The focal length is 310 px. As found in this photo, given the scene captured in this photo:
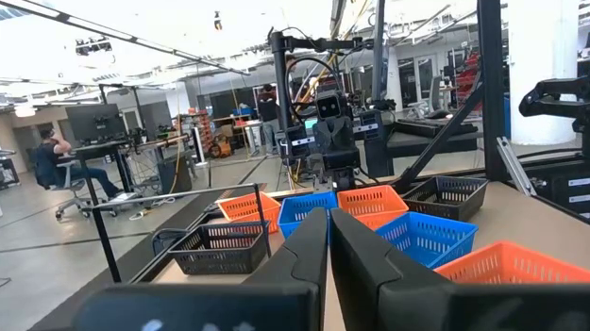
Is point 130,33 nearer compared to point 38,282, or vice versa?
point 38,282

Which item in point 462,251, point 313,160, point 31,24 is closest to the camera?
point 462,251

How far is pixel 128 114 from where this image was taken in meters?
4.051

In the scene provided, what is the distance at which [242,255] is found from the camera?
0.533 metres

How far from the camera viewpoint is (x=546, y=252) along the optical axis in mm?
447

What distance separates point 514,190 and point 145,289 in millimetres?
789

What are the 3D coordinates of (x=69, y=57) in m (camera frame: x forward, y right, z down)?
(3.671, -2.701, -1.288)

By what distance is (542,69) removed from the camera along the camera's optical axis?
2459 millimetres

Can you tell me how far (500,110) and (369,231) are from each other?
0.737 meters

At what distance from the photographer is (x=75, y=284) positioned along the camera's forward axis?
203.5cm

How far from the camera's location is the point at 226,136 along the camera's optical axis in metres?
4.215

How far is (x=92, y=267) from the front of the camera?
2220 mm

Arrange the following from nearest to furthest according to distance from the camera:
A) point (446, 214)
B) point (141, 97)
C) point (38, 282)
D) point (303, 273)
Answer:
1. point (303, 273)
2. point (446, 214)
3. point (38, 282)
4. point (141, 97)

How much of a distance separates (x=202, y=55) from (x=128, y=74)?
38.77 inches

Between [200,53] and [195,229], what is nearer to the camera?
[195,229]

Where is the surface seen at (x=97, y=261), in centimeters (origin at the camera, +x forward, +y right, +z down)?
(228.8, -147.7, 72.2)

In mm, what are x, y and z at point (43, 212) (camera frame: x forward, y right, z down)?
(3604, -2955, 556)

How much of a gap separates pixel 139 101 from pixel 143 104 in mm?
55

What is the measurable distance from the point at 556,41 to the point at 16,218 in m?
5.635

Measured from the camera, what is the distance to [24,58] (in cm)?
342.3

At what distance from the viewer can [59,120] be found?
405.1cm

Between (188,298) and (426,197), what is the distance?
701 mm

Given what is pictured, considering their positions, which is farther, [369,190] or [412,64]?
[412,64]
